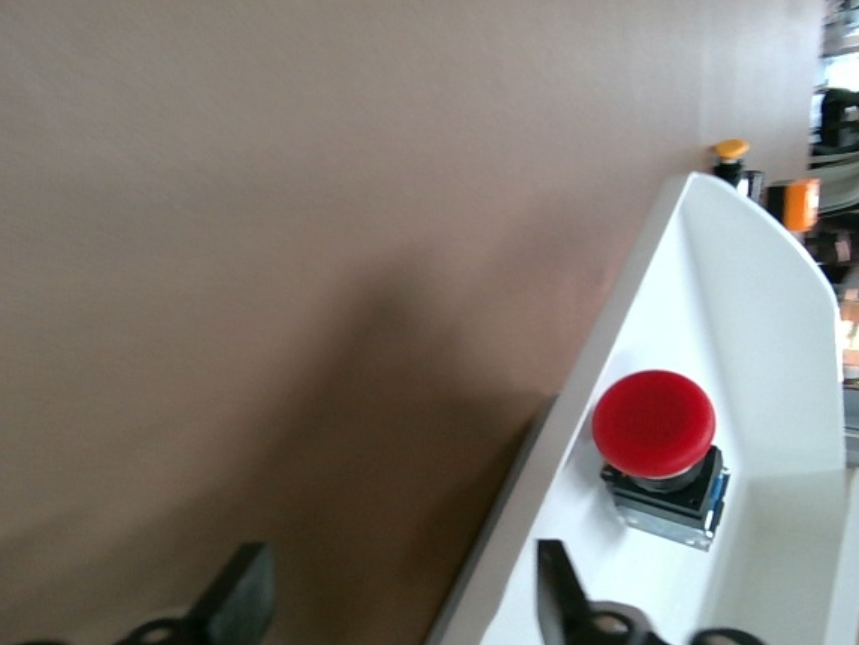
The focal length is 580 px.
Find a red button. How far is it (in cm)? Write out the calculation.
Pixel: (654, 419)
Edges: (593, 424), (714, 424)
Apparent span = 714 - 593 = 121 px
Real span ~ 3.7 cm
Depth = focal length * real span / apparent span = 580 * 3.7 / 121 = 17.7 cm
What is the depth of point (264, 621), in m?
0.149
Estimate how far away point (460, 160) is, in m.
0.351
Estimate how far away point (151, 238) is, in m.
0.217
